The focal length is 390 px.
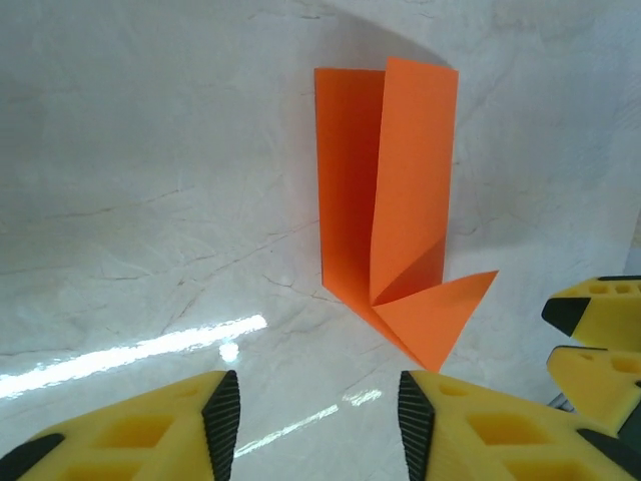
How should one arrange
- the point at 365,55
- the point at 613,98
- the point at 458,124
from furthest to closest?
the point at 613,98, the point at 458,124, the point at 365,55

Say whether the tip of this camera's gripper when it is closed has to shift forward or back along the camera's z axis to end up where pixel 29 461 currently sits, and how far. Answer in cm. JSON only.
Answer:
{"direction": "back", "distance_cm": 3.6}

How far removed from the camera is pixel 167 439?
2.42 inches

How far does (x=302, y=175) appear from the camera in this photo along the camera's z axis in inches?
6.41

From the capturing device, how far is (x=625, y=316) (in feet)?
0.71

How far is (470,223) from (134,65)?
214 mm

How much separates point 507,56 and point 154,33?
214 millimetres

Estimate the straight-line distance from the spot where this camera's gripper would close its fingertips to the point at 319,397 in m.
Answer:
0.12

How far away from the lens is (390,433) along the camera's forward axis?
254mm

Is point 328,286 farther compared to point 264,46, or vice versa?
point 328,286

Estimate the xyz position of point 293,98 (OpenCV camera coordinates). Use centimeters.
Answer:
(-0.8, -5.5, 15.2)

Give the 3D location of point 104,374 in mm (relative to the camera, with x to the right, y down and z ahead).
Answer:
(-70, 44, 130)

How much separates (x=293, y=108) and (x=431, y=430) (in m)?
0.12

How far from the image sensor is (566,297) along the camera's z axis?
8.94 inches

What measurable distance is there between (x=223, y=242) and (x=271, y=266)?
0.083 ft

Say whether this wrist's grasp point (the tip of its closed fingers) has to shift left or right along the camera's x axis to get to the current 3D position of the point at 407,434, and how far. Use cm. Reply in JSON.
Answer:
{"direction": "right", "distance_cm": 2.1}

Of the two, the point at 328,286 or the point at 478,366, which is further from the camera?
the point at 478,366

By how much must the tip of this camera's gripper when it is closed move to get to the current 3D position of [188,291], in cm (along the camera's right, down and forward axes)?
(-4.6, -1.7, 4.9)

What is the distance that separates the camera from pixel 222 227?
14.5 centimetres

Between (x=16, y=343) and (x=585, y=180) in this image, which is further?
(x=585, y=180)

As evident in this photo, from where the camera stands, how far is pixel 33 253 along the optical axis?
0.11 metres

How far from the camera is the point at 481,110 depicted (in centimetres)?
23.5

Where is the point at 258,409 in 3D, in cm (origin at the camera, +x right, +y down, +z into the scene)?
(-2.5, 7.6, 17.7)

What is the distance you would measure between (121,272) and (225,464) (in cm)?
7.0

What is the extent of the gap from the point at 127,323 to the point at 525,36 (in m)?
0.28

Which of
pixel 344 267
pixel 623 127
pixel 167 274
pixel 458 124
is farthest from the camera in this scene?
pixel 623 127

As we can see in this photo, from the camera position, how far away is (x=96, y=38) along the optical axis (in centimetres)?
10.7
